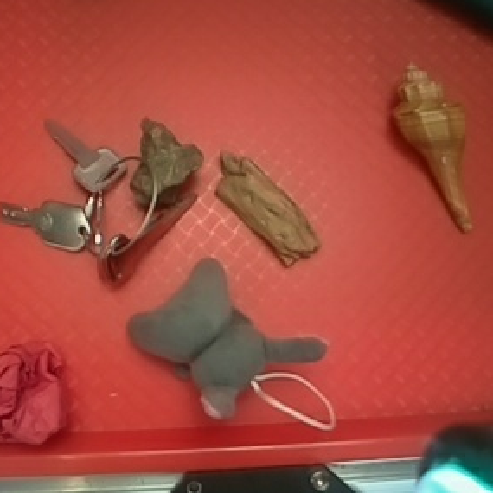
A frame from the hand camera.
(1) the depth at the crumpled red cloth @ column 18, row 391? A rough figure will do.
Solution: The crumpled red cloth @ column 18, row 391 sits about 26 cm away.
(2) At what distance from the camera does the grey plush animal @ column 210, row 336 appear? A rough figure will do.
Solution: About 26 cm from the camera.
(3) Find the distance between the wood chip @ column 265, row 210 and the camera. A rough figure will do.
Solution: About 28 cm.
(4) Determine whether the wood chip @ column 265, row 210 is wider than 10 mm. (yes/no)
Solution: yes
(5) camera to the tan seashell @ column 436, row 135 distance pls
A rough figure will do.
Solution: Roughly 27 cm from the viewpoint.
